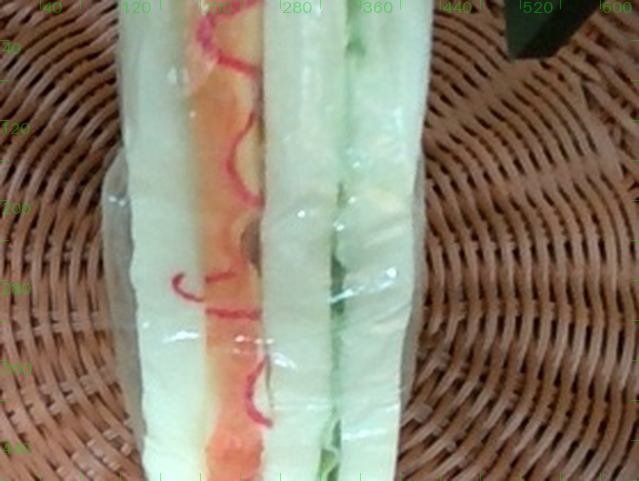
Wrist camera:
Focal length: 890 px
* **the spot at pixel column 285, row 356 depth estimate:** 5.9 in.
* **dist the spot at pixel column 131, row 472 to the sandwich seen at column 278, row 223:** 4.1 in.
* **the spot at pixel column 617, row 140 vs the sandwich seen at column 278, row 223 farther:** The spot at pixel column 617, row 140.
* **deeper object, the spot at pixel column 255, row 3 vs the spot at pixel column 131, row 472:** The spot at pixel column 131, row 472.
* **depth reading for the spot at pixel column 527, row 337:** 9.7 in.
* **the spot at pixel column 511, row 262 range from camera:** 9.9 in.
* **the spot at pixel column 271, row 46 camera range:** 5.3 in.
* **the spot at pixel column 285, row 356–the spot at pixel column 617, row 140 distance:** 6.0 in.
